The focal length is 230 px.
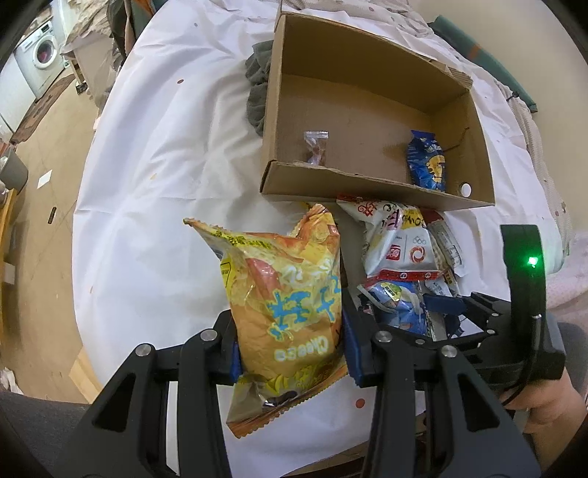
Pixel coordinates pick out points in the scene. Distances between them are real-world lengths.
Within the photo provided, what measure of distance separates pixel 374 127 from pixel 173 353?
1.053 feet

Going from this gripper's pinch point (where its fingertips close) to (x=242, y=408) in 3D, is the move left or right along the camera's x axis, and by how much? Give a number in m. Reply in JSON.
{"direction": "left", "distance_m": 0.022}

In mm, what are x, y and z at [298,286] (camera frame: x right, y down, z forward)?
(1, 18, 79)

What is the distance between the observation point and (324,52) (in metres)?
0.20

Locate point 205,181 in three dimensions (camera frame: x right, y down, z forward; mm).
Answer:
(-94, -57, 220)

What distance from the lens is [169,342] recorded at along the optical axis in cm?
16.2

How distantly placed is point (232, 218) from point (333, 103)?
0.20 metres

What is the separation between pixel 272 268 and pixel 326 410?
0.17m

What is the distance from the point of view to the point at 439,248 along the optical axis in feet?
0.78

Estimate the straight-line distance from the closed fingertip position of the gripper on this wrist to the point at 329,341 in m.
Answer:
0.05

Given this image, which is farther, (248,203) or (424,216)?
(424,216)

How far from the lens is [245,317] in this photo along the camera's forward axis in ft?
0.25

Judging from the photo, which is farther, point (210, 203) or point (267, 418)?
point (210, 203)

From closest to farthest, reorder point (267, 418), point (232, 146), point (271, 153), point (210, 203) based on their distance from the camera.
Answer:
point (267, 418), point (271, 153), point (210, 203), point (232, 146)

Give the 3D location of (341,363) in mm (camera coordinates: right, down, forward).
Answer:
(20, 56, 87)

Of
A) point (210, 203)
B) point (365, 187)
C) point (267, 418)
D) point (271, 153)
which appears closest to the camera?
point (267, 418)

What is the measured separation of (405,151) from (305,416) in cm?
34.1

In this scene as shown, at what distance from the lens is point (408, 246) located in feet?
0.61

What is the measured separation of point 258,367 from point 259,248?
4.5 cm

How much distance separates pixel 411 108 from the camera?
0.959ft

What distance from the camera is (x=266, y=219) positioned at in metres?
0.22

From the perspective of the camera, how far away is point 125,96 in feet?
0.66

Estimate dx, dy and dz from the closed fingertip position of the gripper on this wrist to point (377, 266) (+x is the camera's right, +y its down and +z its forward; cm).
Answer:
(6.9, -1.0, 4.8)

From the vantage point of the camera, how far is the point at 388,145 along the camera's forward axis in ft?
0.91

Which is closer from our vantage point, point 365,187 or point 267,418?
point 267,418

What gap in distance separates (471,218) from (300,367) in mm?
359

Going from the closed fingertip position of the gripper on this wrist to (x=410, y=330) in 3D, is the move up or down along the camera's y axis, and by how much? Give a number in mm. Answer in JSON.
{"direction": "down", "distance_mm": 48}
